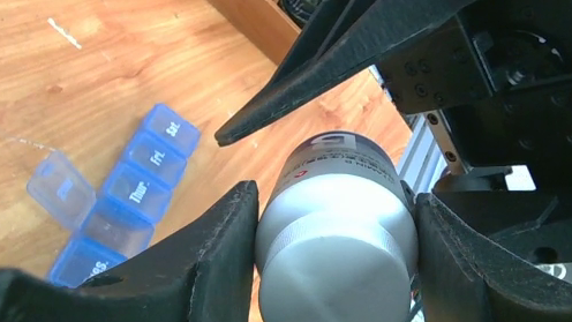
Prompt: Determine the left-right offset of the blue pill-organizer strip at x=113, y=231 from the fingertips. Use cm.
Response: left 14.1

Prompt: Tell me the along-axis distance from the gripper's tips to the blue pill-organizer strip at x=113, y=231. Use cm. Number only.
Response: 4.7

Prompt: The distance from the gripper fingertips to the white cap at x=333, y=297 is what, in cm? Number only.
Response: 4.3

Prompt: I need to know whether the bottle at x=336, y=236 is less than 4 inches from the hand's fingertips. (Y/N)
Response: Y

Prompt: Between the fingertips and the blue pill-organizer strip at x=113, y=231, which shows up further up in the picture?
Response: the fingertips

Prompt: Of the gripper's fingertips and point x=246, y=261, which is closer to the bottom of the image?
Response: point x=246, y=261

